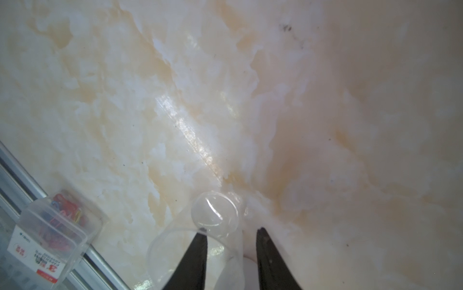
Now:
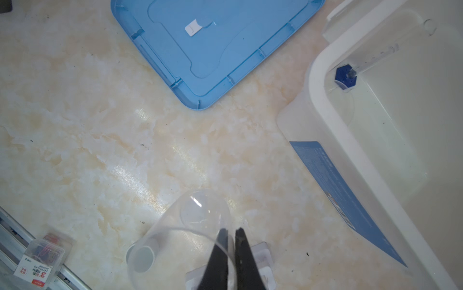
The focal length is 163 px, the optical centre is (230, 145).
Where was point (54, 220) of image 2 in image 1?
[70, 170]
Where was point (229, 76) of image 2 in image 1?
out of view
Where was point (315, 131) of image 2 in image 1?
out of view
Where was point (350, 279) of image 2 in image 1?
out of view
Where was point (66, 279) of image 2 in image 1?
[95, 266]
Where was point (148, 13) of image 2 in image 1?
out of view
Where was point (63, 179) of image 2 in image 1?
[79, 88]
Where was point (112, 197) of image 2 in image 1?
[180, 157]
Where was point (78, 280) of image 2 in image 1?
[114, 275]
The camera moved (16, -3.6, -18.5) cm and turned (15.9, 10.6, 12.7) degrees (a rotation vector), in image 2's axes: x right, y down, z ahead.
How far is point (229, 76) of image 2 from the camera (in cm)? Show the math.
In image 1: out of view, so can't triangulate
Depth ≈ 29.9 cm
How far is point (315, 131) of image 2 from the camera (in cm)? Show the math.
In image 1: out of view, so can't triangulate
Depth ≈ 17.9 cm
